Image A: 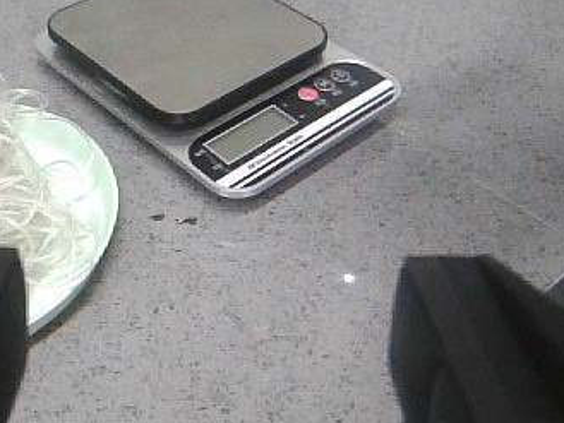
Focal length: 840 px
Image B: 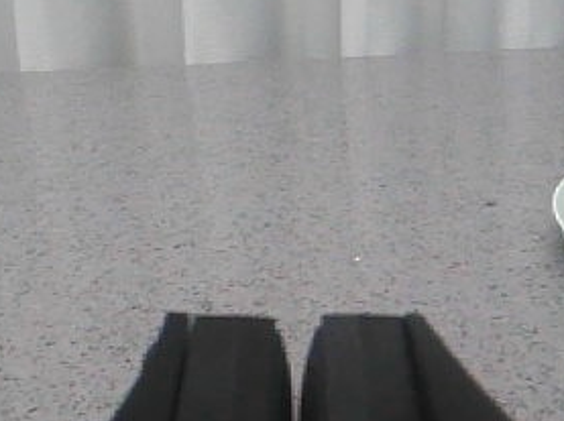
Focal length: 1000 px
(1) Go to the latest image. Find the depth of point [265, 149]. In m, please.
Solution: ~0.578 m
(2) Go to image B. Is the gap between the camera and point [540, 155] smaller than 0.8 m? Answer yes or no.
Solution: Yes
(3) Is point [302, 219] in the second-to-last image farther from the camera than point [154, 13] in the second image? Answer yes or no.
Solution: No
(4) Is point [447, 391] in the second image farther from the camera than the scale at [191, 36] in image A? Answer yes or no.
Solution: No
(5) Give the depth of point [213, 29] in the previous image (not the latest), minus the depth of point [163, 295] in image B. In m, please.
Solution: 0.115 m
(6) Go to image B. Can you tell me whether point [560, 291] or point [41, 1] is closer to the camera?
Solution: Point [560, 291]
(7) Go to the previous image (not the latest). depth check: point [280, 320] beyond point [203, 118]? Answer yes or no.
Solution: No
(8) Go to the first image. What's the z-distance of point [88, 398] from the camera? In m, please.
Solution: ~0.370 m
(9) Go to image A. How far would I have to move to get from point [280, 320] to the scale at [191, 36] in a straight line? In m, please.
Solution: ~0.199 m
